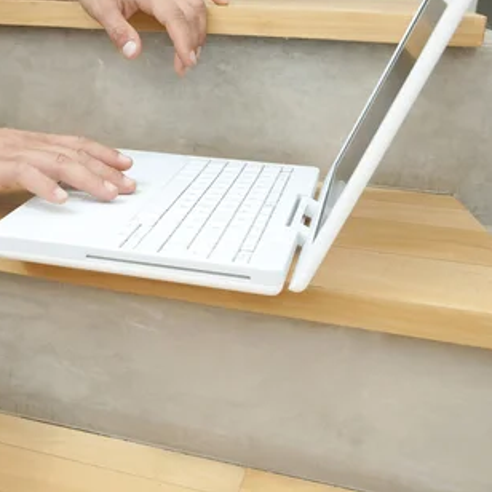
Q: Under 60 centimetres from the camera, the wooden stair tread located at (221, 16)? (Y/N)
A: N.
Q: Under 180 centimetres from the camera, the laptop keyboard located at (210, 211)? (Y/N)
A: Y.
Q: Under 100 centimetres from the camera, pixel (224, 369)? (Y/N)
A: Y.
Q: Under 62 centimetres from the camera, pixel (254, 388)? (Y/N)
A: N.
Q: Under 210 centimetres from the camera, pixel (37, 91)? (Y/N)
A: Y.
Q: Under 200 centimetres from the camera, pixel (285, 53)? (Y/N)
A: Y.
